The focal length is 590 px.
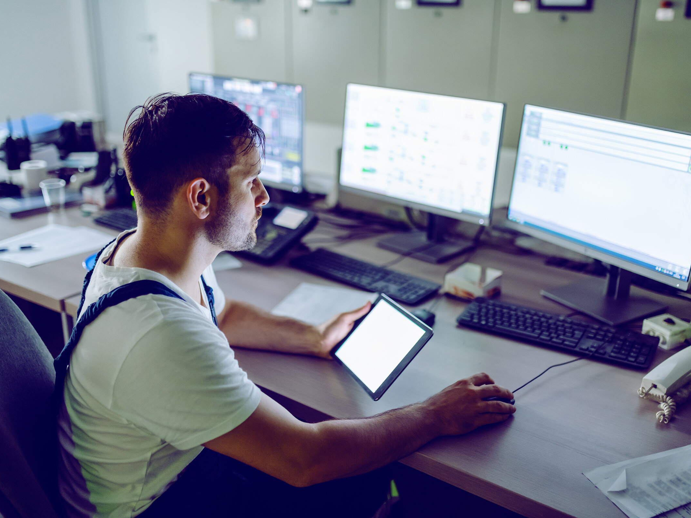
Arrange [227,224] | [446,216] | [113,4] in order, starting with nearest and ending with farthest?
[227,224], [446,216], [113,4]

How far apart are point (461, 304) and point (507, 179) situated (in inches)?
28.4

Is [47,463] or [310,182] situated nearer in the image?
[47,463]

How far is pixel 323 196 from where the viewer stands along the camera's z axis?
8.09ft

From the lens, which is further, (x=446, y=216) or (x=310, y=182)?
(x=310, y=182)

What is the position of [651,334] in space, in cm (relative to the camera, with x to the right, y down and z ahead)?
(71, 17, 135)

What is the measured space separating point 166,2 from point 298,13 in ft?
5.58

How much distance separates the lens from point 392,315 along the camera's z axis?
127cm

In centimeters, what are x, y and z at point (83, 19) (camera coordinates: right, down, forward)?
(-208, -191, 475)

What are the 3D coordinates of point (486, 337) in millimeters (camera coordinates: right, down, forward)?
(334, 186, 1389)

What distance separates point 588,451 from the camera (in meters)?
1.00

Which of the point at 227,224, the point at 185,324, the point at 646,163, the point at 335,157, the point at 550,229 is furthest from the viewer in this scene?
the point at 335,157

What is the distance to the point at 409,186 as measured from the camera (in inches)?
75.0

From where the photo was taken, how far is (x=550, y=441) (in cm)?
103

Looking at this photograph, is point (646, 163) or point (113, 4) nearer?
point (646, 163)

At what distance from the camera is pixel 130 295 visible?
3.05 ft

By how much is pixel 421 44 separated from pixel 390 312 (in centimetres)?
155

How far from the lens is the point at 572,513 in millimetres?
873

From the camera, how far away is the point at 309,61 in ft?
9.38

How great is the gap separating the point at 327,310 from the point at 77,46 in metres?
4.35

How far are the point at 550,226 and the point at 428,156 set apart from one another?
1.49ft

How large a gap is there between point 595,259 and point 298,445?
1.01 m

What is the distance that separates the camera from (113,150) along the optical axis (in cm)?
245
